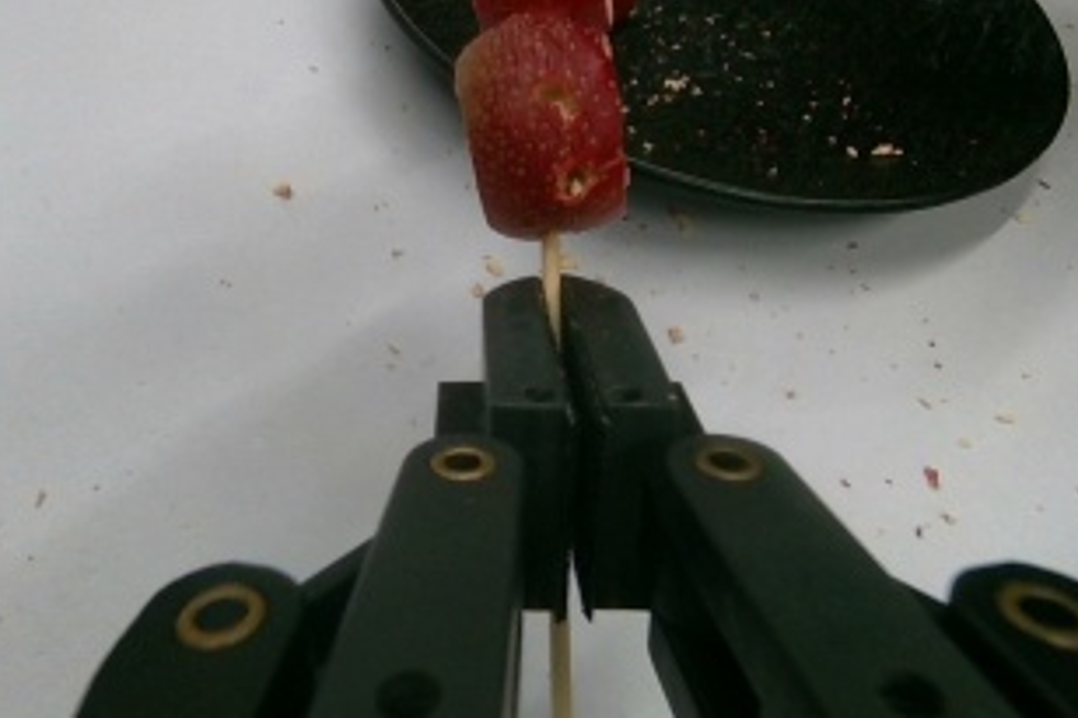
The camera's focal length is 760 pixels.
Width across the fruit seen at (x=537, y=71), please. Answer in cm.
1.8

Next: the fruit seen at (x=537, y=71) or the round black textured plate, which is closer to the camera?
fruit

